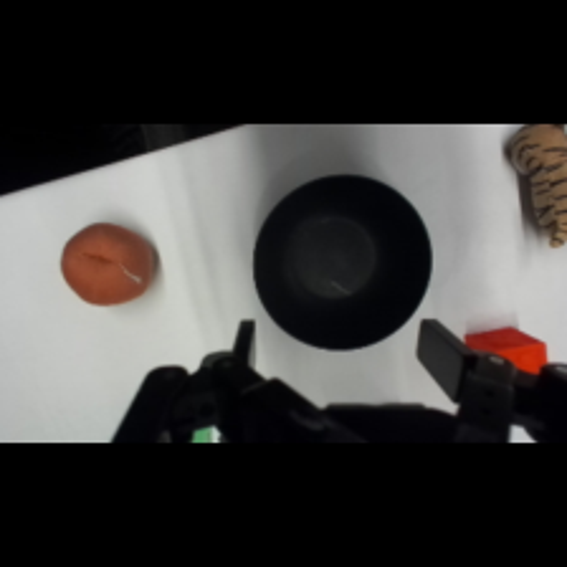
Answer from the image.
the spot at pixel x=87, y=373 vs the striped toy seen at x=542, y=178 farther: spot at pixel x=87, y=373
the bowl seen at x=342, y=261 camera range (mm): 364
camera depth of the cube seen at x=504, y=345 (mm): 328
depth of the spot at pixel x=545, y=170 (mm): 293
the ball seen at x=110, y=261 z distance from camera (mm): 317
the spot at pixel x=507, y=148 to the striped toy seen at x=542, y=178 straight line (mm): 58
